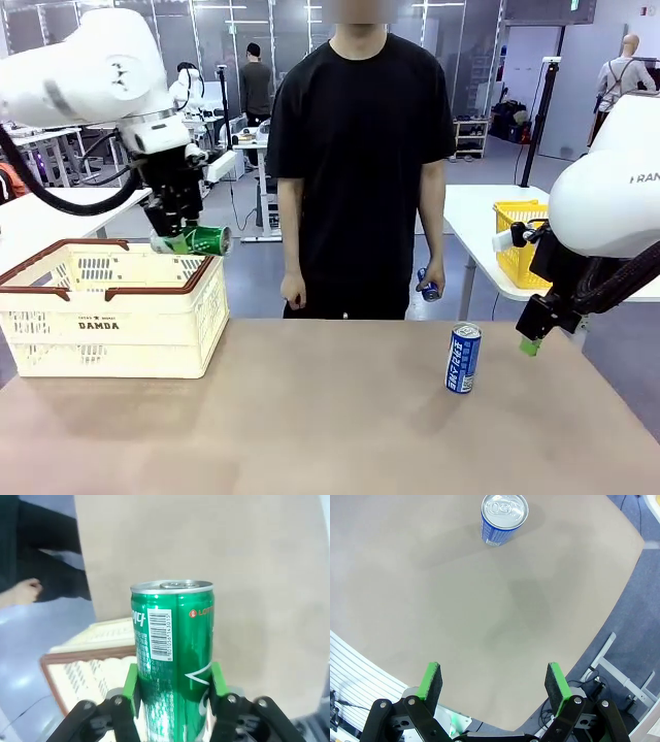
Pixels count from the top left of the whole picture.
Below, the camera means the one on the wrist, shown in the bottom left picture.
Operator: Between the can at pixel (172, 651) and point (127, 560), what's the distance? Roughly is fine.
Robot: About 353 mm
Operator: If I'm looking through this camera, how far away is the can at pixel (172, 651)? Roughly is fine.
Robot: About 108 mm
Operator: what is distance between point (203, 618) and point (196, 520)
Roughly is fine.
Robot: About 341 mm
Operator: From this vantage point, how far off is point (185, 568)? Roughly is fine.
Robot: About 407 mm
Operator: How far does point (196, 520) lie from the point of view of this shot? Roughly is fine.
Robot: About 378 mm
